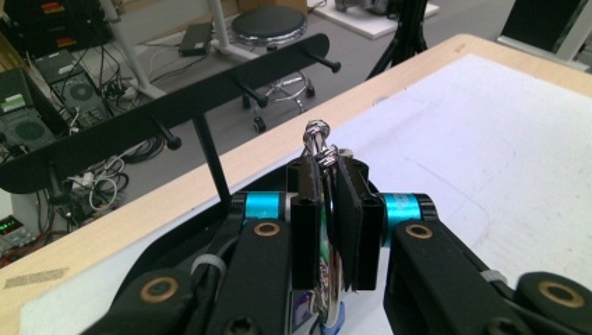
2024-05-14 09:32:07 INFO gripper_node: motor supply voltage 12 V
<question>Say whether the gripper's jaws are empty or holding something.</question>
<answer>Holding something</answer>
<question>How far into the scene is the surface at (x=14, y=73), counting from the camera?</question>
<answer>approximately 129.8 centimetres</answer>
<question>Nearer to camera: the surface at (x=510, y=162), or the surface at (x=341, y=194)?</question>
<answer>the surface at (x=341, y=194)</answer>
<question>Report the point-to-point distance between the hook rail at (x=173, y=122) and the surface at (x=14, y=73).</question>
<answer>approximately 160.4 centimetres</answer>
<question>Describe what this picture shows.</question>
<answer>A black gripper holds a bunch of shiny metal items over a white-topped table, with a black rail with pegs behind it and a stool, cables and equipment on the floor beyond.</answer>
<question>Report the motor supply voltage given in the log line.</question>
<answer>12 V</answer>
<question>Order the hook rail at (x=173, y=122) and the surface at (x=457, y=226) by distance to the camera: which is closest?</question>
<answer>the hook rail at (x=173, y=122)</answer>
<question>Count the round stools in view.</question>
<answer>There is one round stool.</answer>
